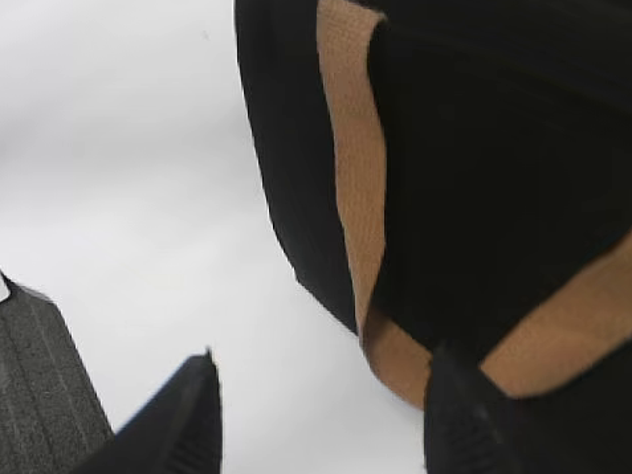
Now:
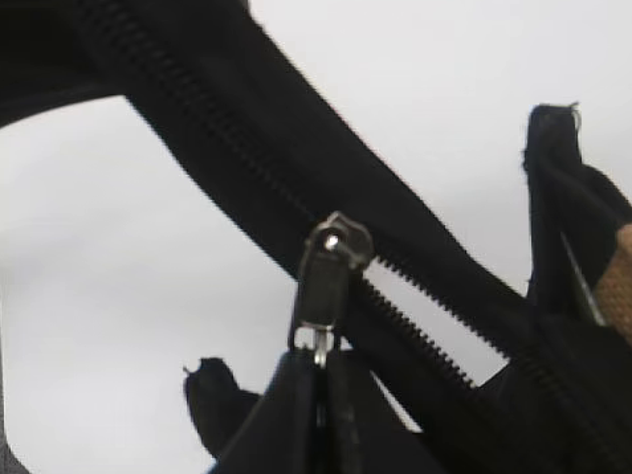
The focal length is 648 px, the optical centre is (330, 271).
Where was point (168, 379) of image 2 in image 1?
[160, 204]
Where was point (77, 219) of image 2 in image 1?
[44, 111]
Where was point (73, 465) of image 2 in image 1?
[89, 277]
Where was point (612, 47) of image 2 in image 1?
out of view
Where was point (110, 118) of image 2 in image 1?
[56, 33]
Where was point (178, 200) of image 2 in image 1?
[137, 82]
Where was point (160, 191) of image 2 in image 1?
[119, 78]
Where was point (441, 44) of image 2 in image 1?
out of view
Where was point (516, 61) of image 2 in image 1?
out of view
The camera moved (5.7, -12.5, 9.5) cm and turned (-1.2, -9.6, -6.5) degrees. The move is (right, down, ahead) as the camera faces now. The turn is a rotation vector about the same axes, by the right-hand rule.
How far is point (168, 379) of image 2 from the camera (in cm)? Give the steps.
Same point in image 1: (160, 204)
Lens distortion: small
Corrected for the turn = (160, 204) rotated by (1.2, 9.6, 6.5) degrees = (281, 180)
Disparity in y = 180 - 379 = -199 px
Pixels from centre = 180 - 271 = -91 px
Depth = (focal length * move down - pixels from centre * move ahead) / disparity = (648 * (-12.5) - (-91) * 9.5) / (-199) = (-8100 - (-864.5)) / (-199) = -7235.5 / (-199) = 36.4 cm
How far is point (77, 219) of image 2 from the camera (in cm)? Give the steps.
Same point in image 1: (44, 111)
Lens distortion: small
Corrected for the turn = (44, 111) rotated by (1.2, 9.6, 6.5) degrees = (184, 82)
Disparity in y = 82 - 219 = -137 px
Pixels from centre = 82 - 271 = -189 px
Depth = (focal length * move down - pixels from centre * move ahead) / disparity = (648 * (-12.5) - (-189) * 9.5) / (-137) = (-8100 - (-1795.5)) / (-137) = -6304.5 / (-137) = 46.0 cm
